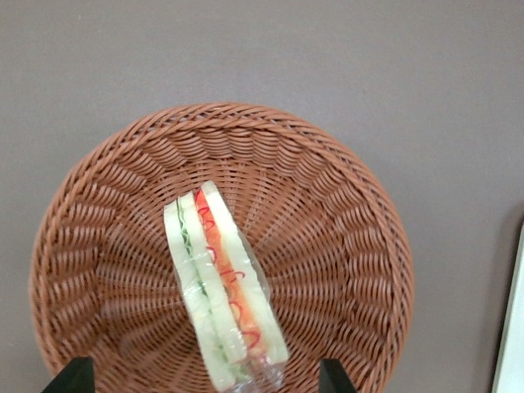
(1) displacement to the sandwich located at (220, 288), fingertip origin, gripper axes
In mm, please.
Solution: right by 2 millimetres, up by 9 millimetres, forward by 84 millimetres
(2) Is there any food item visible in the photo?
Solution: Yes, there is a sandwich in view.
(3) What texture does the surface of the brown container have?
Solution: A woven, wicker-like texture.
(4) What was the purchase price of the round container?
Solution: The photo cannot show its price.
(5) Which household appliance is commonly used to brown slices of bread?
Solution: A toaster.
